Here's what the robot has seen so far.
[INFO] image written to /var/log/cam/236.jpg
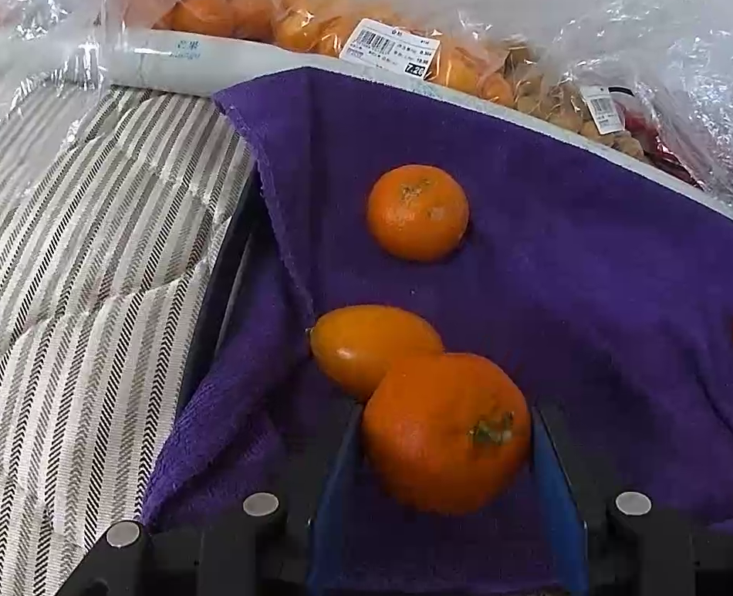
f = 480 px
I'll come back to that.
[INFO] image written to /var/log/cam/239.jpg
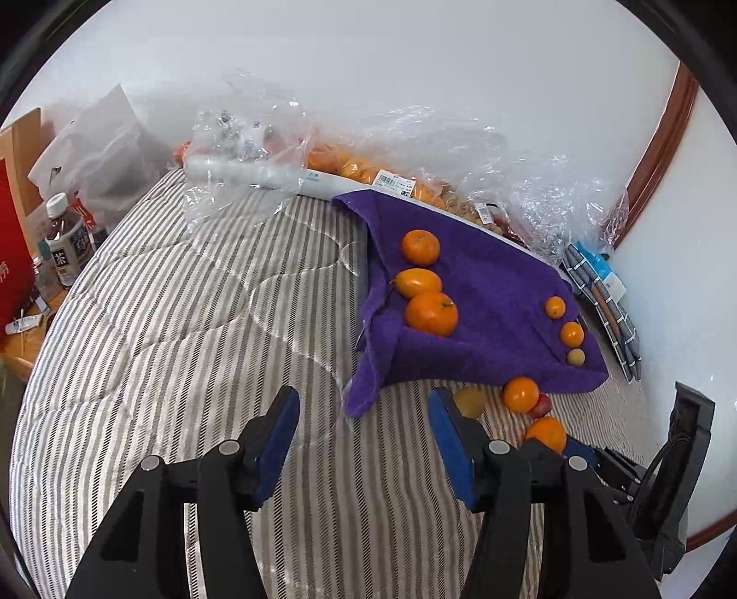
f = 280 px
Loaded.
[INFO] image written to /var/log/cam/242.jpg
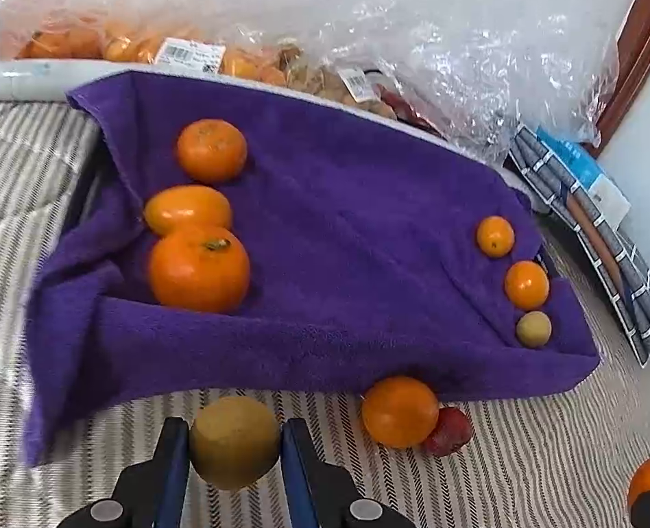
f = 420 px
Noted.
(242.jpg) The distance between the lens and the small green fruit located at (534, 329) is 0.251m.
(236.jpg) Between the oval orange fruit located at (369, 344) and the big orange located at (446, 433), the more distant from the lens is the oval orange fruit.
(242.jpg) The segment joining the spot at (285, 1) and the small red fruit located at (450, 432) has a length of 0.392m.
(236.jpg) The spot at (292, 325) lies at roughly 0.151m from the camera.
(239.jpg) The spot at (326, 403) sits 0.175m from the camera.
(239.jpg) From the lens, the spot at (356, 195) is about 0.286m away.
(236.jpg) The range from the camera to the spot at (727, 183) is 0.268m.
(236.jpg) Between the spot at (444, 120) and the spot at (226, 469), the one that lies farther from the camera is the spot at (444, 120).
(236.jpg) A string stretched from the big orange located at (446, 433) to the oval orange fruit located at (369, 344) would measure 0.044m.
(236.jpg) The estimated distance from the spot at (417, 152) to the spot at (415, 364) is 0.135m.
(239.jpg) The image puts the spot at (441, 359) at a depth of 0.195m.
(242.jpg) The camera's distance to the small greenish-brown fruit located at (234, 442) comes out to 0.101m.
